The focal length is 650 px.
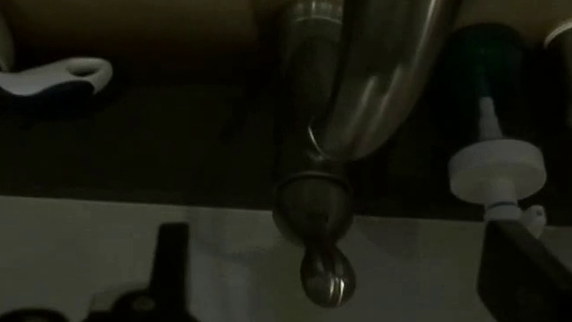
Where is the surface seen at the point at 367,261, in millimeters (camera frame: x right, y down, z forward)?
(60, 76, 493)

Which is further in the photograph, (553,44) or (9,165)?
(9,165)

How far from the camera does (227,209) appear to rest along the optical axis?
507 millimetres

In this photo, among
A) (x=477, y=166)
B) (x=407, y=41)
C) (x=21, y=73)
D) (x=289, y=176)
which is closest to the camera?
(x=407, y=41)

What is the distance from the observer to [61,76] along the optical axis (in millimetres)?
463

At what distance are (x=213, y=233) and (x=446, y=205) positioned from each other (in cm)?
17.7

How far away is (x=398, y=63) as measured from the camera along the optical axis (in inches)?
9.29

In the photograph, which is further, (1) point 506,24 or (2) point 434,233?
(2) point 434,233

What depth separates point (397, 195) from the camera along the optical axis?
504 mm

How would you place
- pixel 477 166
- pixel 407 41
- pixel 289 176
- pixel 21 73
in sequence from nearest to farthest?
pixel 407 41 → pixel 289 176 → pixel 477 166 → pixel 21 73

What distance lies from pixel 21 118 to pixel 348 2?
14.65 inches

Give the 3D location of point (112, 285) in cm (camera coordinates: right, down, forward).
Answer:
(-13.1, 9.4, 47.6)

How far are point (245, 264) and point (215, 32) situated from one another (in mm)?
176

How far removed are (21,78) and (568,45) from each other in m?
0.379

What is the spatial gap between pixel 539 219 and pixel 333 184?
113 mm

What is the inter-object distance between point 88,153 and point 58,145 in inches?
1.03

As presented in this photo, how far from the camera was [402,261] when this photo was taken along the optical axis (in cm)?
49.4

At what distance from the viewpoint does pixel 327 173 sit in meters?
0.388

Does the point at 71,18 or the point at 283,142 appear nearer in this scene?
the point at 283,142

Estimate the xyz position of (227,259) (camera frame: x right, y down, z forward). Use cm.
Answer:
(-4.5, 7.5, 48.9)

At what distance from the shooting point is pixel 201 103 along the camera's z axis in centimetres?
53.2

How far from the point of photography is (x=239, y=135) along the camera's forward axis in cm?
52.3

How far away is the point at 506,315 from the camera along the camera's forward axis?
157 mm
